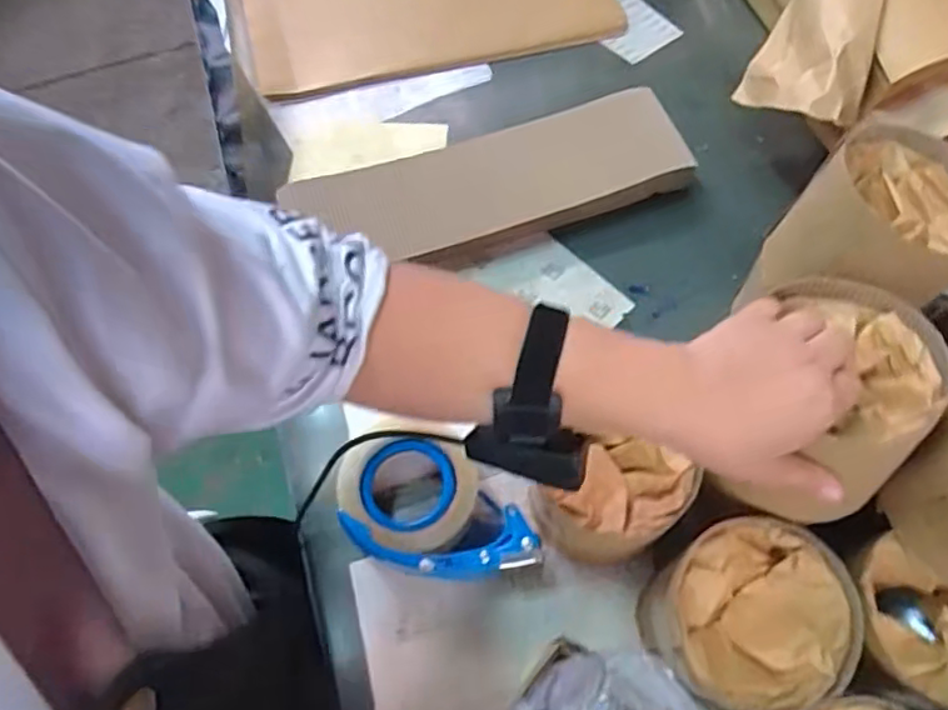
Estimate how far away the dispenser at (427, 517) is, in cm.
55.2
